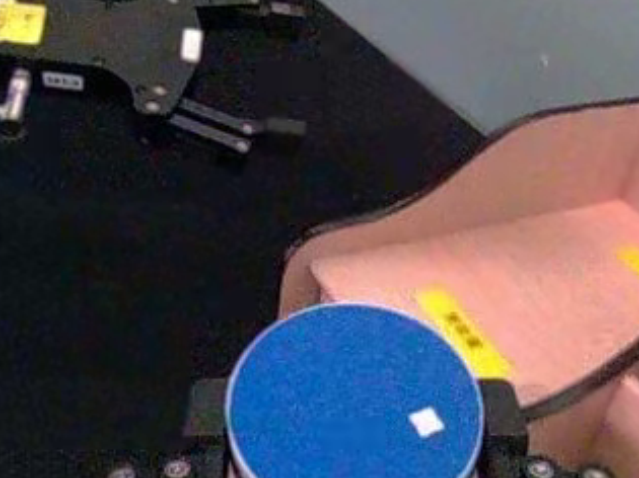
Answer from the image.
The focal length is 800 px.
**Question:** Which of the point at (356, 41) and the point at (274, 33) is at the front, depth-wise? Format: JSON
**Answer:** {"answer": "point at (274, 33)"}

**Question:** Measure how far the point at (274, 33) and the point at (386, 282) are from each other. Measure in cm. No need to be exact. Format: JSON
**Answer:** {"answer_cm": 15}

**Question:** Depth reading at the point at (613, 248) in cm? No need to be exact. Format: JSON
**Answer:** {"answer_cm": 36}

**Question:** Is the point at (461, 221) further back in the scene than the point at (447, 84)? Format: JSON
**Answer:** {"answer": false}

